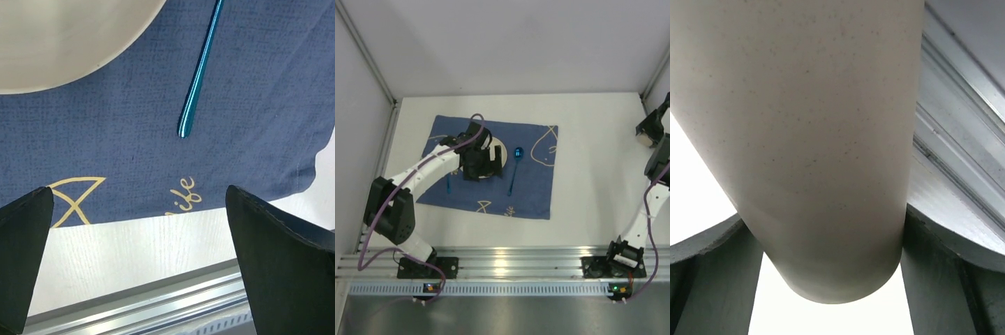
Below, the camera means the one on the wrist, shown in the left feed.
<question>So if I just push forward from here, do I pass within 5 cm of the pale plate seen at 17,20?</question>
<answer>no</answer>
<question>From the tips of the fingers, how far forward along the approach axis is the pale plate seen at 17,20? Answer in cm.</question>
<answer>approximately 8.1 cm</answer>
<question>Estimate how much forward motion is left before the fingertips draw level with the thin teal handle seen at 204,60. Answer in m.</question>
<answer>approximately 0.108 m</answer>
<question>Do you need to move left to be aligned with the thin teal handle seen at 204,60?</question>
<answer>no</answer>
